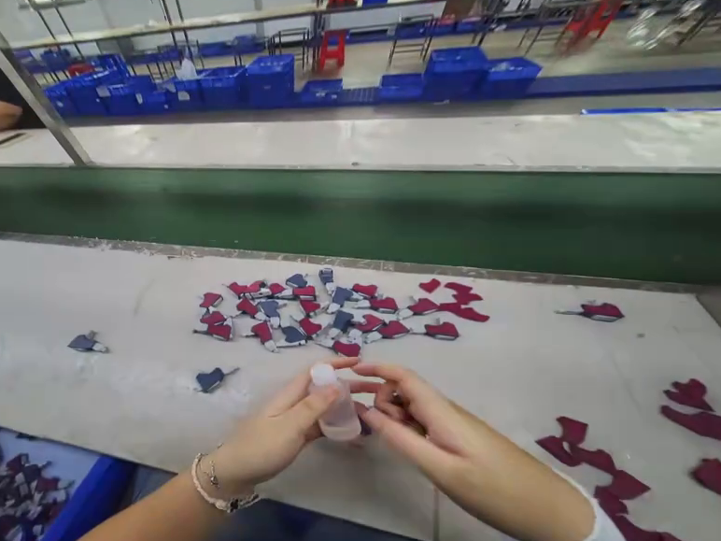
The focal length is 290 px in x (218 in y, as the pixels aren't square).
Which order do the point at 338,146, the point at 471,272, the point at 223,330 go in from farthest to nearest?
1. the point at 338,146
2. the point at 471,272
3. the point at 223,330

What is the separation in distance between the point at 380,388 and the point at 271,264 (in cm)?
32.7

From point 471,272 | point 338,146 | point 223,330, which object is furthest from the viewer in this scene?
point 338,146

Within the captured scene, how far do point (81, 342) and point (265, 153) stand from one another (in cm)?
82.3

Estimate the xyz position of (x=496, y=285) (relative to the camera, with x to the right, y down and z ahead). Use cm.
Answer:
(19.3, 3.3, 55.2)

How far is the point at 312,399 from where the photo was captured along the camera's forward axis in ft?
0.729

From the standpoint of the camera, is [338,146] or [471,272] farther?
[338,146]

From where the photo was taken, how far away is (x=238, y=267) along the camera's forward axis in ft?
1.569

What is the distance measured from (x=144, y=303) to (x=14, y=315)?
0.838ft

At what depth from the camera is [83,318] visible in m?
0.359

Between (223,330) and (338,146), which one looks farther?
(338,146)

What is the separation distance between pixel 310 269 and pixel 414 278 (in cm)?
16.5

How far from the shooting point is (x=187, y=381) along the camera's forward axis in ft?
1.066

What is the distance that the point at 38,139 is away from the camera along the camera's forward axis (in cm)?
82.2

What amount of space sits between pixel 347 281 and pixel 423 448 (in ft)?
1.070

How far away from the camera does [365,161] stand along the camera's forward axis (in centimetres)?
85.2

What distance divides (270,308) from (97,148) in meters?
1.001

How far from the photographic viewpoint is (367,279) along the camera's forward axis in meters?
0.504

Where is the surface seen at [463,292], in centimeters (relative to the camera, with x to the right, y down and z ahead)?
(14.3, 4.6, 52.6)

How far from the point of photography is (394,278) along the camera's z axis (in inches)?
20.56

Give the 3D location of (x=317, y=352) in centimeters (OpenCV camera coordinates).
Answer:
(-5.5, 14.5, 38.9)

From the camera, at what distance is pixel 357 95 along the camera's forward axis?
3126mm
